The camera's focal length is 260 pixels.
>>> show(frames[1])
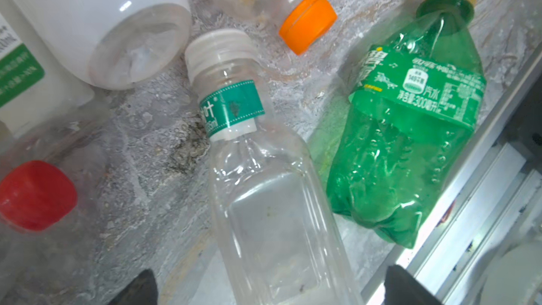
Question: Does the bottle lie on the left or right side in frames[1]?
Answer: right

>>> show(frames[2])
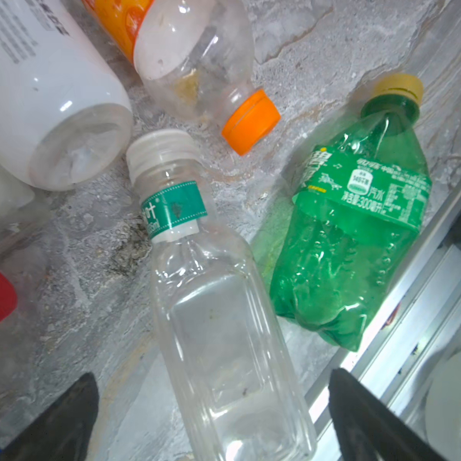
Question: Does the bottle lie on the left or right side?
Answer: right

